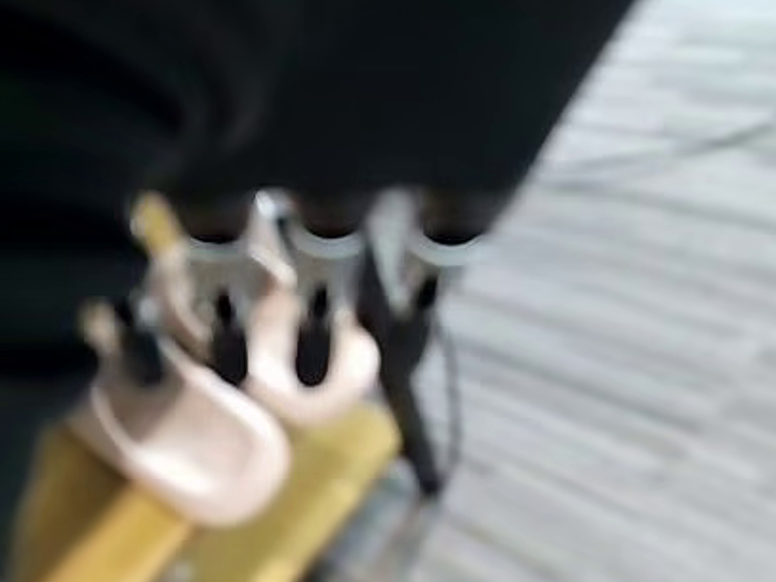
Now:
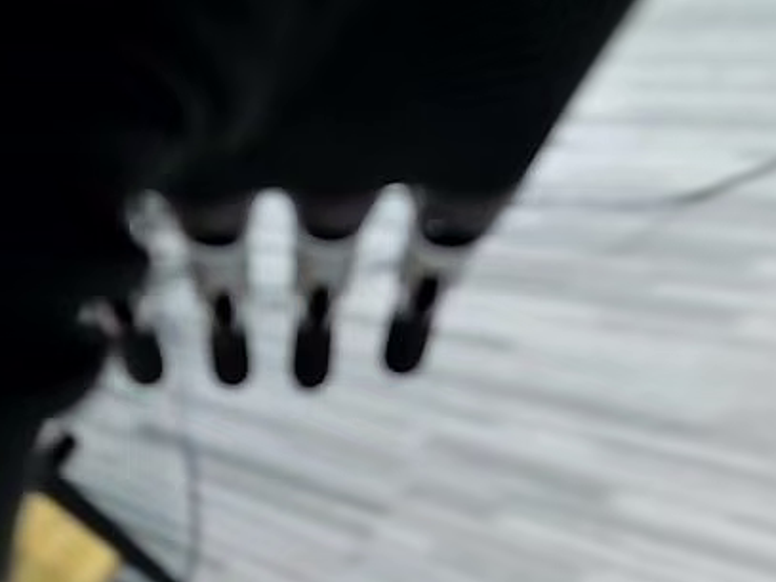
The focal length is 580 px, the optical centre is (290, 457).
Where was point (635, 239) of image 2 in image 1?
out of view
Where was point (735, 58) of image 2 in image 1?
out of view
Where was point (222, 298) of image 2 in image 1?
on the gripper
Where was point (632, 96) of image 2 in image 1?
out of view
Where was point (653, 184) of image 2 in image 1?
out of view
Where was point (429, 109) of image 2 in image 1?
on the gripper
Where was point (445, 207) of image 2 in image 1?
on the gripper
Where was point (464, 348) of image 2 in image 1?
out of view
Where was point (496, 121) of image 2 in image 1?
on the gripper
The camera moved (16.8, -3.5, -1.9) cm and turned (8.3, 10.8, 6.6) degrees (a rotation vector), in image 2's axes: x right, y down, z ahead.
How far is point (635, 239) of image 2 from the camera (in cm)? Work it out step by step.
Match in image 1: out of view, so can't triangulate
Depth by eye ≈ 70.3 cm
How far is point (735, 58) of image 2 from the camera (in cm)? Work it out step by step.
Match in image 1: out of view, so can't triangulate
Depth by eye ≈ 81.8 cm
